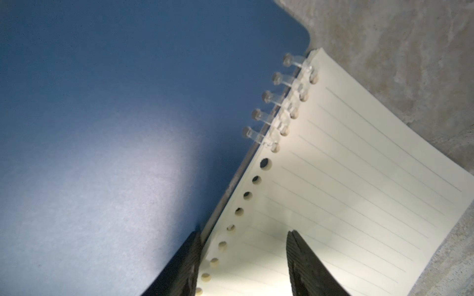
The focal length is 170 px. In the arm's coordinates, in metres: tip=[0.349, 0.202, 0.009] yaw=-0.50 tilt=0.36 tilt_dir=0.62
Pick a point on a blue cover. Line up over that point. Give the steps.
Blue cover: pixel (128, 128)
Going straight down, the gripper lands at: (240, 236)
Gap right in the picture ≈ -0.055 m
Gap up in the picture ≈ 0.060 m
Picture right, in the arm's axes = (cos(yaw), sin(yaw)) = (cos(-0.50), sin(-0.50)) = (0.878, -0.479)
Picture up, in the arm's axes = (-sin(yaw), cos(yaw)) = (0.479, 0.878)
Move = gap right × picture right + gap up × picture up = -0.055 × (0.878, -0.479) + 0.060 × (0.479, 0.878) = (-0.020, 0.079) m
Goal = tip + move = (0.349, 0.202) + (-0.020, 0.079) = (0.329, 0.281) m
Length of the move = √((-0.020)² + 0.079²) = 0.081 m
Already lined up (within 0.02 m)? 0.081 ≥ 0.02, so no
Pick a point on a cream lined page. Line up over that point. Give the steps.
Cream lined page: pixel (359, 179)
Going straight down, the gripper lands at: (240, 236)
Gap right in the picture ≈ 0.080 m
Gap up in the picture ≈ 0.028 m
Picture right, in the arm's axes = (cos(yaw), sin(yaw)) = (cos(-0.50), sin(-0.50)) = (0.878, -0.479)
Picture up, in the arm's axes = (-sin(yaw), cos(yaw)) = (0.479, 0.878)
Move = gap right × picture right + gap up × picture up = 0.080 × (0.878, -0.479) + 0.028 × (0.479, 0.878) = (0.084, -0.014) m
Goal = tip + move = (0.349, 0.202) + (0.084, -0.014) = (0.433, 0.188) m
Length of the move = √(0.084² + (-0.014)²) = 0.085 m
Already lined up (within 0.02 m)? 0.085 ≥ 0.02, so no
